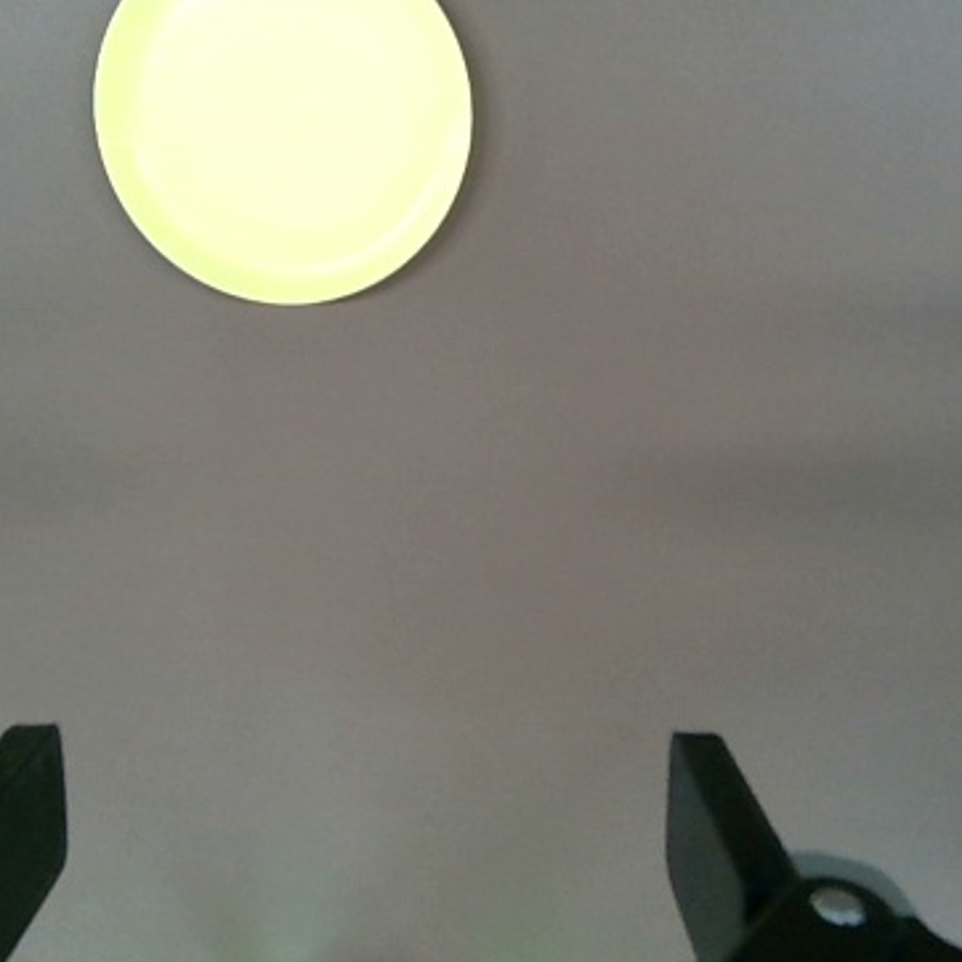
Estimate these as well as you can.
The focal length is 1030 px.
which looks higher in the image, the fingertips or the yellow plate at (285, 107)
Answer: The yellow plate at (285, 107).
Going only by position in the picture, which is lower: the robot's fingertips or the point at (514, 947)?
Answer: The point at (514, 947).
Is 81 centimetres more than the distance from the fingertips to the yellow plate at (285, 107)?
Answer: Yes.
